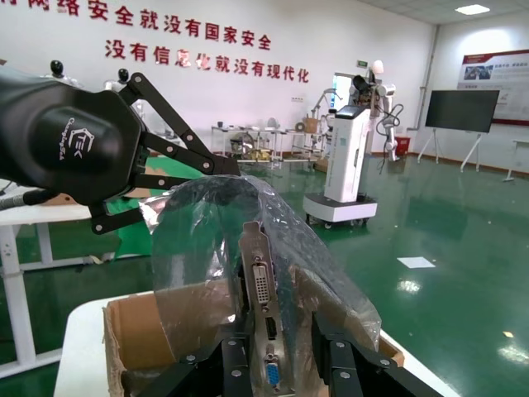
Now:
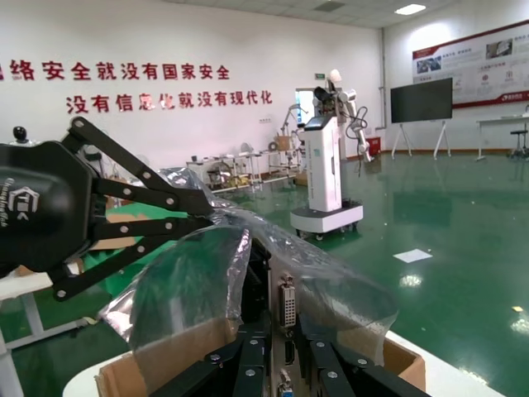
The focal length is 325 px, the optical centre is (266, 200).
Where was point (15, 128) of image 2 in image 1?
[53, 62]
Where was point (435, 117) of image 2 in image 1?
[471, 129]
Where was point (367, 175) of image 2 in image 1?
[388, 174]
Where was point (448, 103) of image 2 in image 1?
[488, 117]
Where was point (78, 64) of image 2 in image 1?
[123, 8]
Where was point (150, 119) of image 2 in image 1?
[184, 77]
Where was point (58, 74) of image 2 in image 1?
[102, 15]
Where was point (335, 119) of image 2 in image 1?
[368, 111]
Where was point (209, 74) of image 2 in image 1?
[250, 42]
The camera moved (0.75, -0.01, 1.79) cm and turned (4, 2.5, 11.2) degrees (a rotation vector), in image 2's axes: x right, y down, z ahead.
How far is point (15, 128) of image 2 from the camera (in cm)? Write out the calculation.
In image 1: (53, 62)
Lens distortion: small
With the camera's turn undone = (53, 62) rotated by (-4, -2.5, -11.2) degrees = (16, 129)
Disparity in x = 16 - 15 = 1 px, too small to triangulate
Estimated depth ≈ 455.0 cm
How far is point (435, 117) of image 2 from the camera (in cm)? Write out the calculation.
In image 1: (471, 129)
Lens distortion: small
With the camera's turn undone = (471, 129) rotated by (-4, -2.5, -11.2) degrees = (434, 118)
Disparity in x = 434 - 435 = -1 px, too small to triangulate
Estimated depth ≈ 658.6 cm
